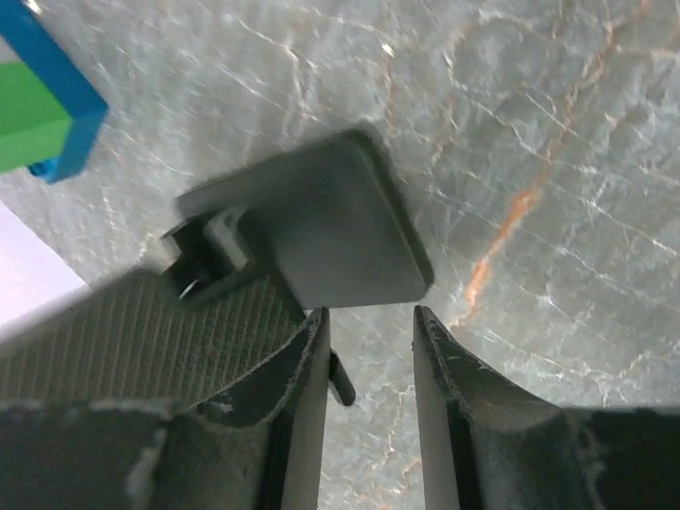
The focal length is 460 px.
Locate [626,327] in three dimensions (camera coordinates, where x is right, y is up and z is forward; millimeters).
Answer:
(97, -25, 145)

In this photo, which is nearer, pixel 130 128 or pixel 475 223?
pixel 475 223

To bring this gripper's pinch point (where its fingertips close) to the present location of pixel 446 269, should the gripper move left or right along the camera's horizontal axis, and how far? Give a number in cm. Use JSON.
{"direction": "right", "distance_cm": 2.8}

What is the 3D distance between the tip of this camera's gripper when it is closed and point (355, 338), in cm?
7.8

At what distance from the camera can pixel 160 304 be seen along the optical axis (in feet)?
0.442

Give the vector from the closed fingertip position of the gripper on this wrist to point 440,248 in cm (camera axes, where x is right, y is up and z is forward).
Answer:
(2.5, 2.2, 2.1)

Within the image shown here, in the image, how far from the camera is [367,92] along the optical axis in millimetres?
155

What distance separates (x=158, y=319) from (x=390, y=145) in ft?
0.303

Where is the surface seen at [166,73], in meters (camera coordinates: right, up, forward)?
(-0.073, 0.077, 0.202)

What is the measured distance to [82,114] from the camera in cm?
22.6

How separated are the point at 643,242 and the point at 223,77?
0.531 feet

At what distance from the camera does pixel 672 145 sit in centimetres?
11.3

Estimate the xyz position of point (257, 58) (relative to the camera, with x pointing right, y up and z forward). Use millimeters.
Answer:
(-30, 72, 172)

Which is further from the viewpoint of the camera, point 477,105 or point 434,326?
point 477,105

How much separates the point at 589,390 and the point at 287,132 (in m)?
0.153

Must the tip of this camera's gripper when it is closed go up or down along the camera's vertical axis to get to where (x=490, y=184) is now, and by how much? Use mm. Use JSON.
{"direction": "up", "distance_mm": 42}

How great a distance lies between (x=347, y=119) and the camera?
0.539ft

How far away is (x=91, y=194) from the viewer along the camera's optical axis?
0.939 feet

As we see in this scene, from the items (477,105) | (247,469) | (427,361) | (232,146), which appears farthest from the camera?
(232,146)

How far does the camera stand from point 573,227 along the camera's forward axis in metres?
0.139

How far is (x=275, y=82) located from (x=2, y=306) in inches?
13.55

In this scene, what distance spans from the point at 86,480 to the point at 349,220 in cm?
14.9

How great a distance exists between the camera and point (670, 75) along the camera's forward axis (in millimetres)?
107

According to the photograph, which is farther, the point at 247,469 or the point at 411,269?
the point at 411,269

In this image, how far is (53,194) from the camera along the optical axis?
0.312m

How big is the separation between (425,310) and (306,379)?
55 millimetres

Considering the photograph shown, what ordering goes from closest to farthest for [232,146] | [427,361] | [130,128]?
[427,361] < [232,146] < [130,128]
